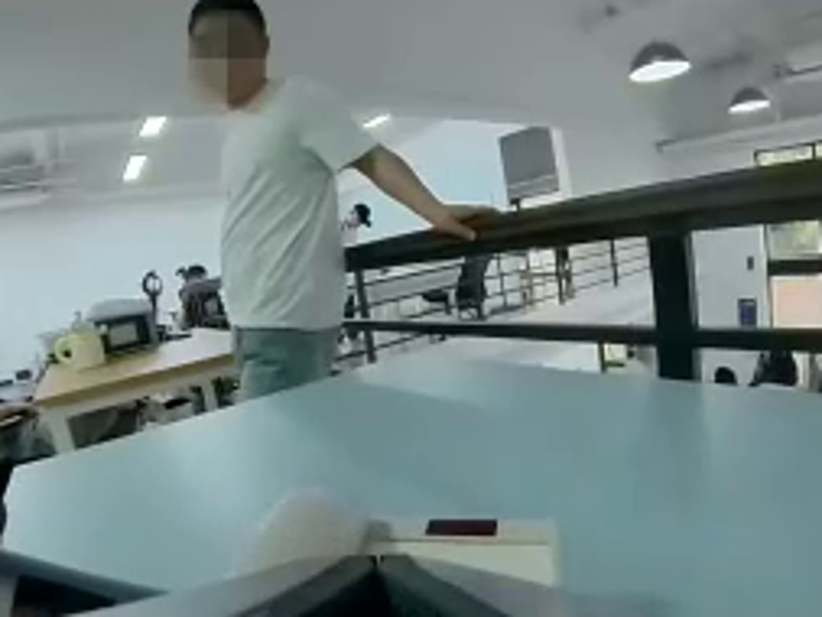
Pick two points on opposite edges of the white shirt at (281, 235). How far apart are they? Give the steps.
True size ≈ 63.1 cm
Edges: (263, 325), (311, 86)
Size in pixels = √((311 - 263)² + (325 - 86)²) = 244 px
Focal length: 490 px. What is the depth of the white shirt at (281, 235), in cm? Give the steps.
Distance = focal length × true size / size in pixels = 490 × 63.1 / 244 = 126.7 cm
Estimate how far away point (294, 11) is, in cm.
333.3
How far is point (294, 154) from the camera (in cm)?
119.7
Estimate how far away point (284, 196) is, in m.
1.221
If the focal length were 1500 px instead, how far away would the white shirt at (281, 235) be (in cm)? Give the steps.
Distance = focal length × true size / size in pixels = 1500 × 63.1 / 244 = 387.9 cm
